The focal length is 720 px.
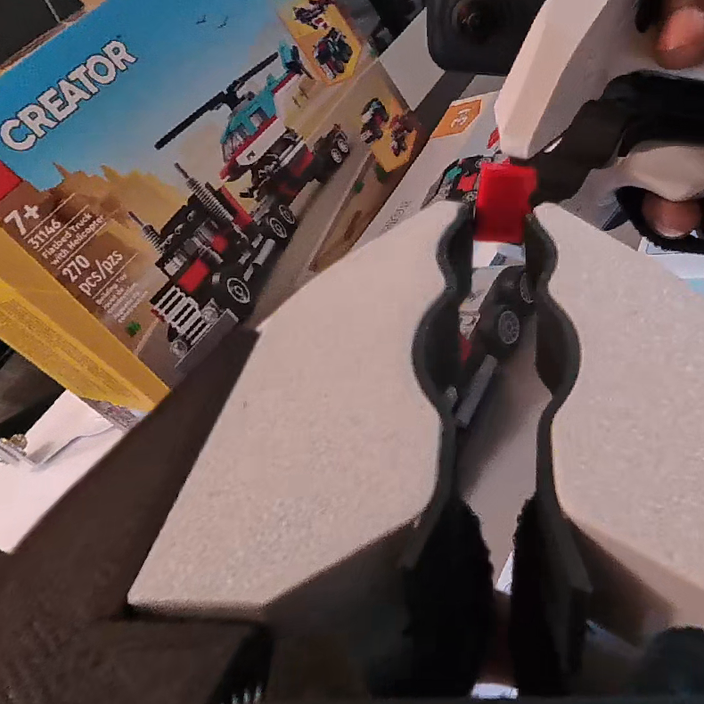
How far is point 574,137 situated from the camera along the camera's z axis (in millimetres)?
182

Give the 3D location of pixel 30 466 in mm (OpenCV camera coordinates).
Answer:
(-187, 64, 503)

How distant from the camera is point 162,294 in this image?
38.3cm

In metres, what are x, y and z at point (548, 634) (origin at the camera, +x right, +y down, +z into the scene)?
(0.059, 0.081, 0.213)

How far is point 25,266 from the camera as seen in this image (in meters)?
0.34

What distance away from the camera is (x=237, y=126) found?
0.40 metres

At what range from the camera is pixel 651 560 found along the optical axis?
2.55 inches

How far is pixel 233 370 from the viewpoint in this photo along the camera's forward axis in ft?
0.31

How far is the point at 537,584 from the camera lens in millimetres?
227

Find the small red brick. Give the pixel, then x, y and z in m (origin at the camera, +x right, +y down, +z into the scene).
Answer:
(503, 199), at (0.029, -0.029, 0.131)

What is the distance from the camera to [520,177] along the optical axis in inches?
5.14
